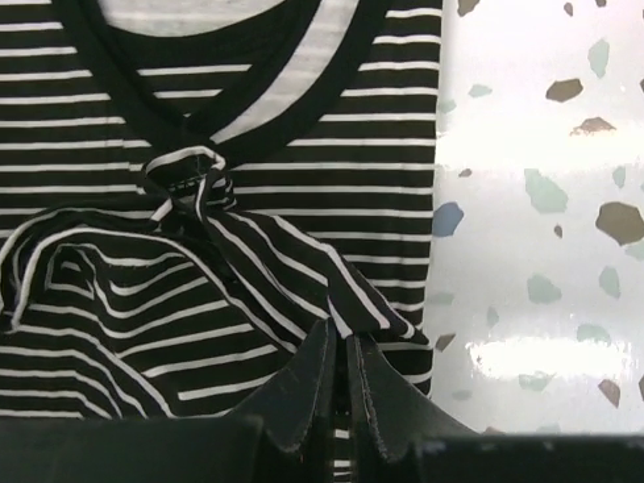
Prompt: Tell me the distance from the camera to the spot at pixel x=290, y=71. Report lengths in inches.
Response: Roughly 8.5 in

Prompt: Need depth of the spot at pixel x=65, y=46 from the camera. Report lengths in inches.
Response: Roughly 8.9 in

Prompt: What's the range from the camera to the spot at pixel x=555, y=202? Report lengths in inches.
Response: Roughly 8.2 in

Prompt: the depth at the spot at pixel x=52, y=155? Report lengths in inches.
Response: Roughly 9.1 in

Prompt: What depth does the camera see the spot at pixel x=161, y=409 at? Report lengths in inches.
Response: Roughly 8.1 in

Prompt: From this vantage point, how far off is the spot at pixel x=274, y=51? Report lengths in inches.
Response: Roughly 8.4 in

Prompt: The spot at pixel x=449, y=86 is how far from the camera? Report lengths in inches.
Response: Roughly 8.2 in

